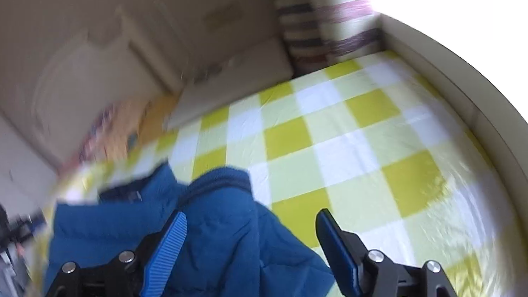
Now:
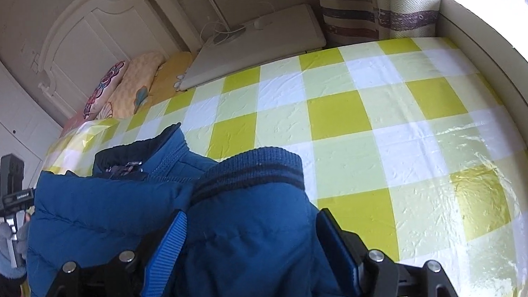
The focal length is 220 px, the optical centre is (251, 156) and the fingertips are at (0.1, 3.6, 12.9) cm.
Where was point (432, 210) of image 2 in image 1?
[365, 198]
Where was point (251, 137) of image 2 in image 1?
[223, 164]
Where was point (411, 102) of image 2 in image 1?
[348, 116]
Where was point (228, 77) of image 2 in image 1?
[204, 116]
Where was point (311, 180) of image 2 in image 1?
[267, 189]
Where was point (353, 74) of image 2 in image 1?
[301, 103]
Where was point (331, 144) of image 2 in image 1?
[281, 161]
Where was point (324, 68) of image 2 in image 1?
[278, 101]
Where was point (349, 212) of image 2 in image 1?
[296, 210]
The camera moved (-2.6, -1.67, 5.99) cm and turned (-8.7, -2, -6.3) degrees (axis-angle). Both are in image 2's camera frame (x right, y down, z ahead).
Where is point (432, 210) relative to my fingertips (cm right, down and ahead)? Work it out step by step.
Match in image 1: (365, 198)
Lens distortion: too large to triangulate
Depth ≈ 11.3 cm
Right of the camera ≈ 12.8 cm
Down from the camera ≈ 3.8 cm
From the fingertips = (right, down, depth) − fingertips = (12.8, 3.8, 11.3) − (0.1, 3.6, 12.9) = (12.7, 0.2, -1.6) cm
Would closing now pinch that exact spot? no
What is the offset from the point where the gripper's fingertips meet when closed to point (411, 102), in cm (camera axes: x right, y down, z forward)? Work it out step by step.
Match in image 1: (348, 116)
Lens distortion: too large to triangulate
Depth ≈ 16.5 cm
Right of the camera ≈ 15.3 cm
Down from the camera ≈ -5.2 cm
From the fingertips = (right, down, depth) − fingertips = (15.3, -5.2, 16.5) − (0.1, 3.6, 12.9) = (15.2, -8.8, 3.6) cm
Would closing now pinch that exact spot? no
